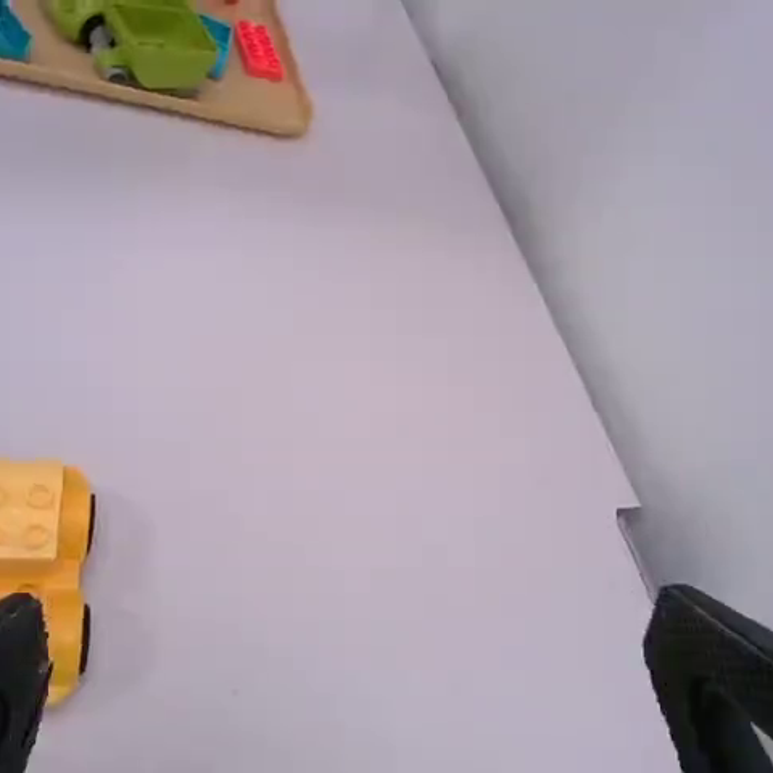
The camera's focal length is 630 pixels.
The yellow car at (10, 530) lies ahead of the gripper tips, along the gripper axis, by 4.6 in.
The left/right displacement of the yellow car relative to the tool tip is 5.0 in left.
